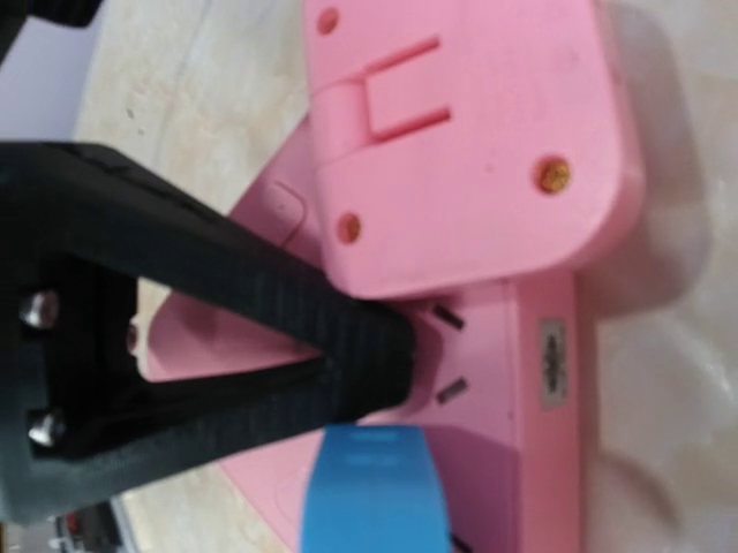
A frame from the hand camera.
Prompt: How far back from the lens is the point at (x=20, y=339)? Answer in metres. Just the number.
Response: 0.086

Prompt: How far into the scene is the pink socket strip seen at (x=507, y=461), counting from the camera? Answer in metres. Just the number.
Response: 0.093

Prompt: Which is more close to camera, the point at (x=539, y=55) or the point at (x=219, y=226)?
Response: point at (x=539, y=55)

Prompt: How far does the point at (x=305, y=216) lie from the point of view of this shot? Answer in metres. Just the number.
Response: 0.126

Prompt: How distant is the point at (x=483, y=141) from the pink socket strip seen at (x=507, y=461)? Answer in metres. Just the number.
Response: 0.052

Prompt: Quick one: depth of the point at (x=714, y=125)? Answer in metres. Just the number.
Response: 0.097

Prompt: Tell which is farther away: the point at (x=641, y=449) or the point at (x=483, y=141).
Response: point at (x=641, y=449)

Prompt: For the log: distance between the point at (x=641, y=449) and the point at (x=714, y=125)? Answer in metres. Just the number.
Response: 0.064

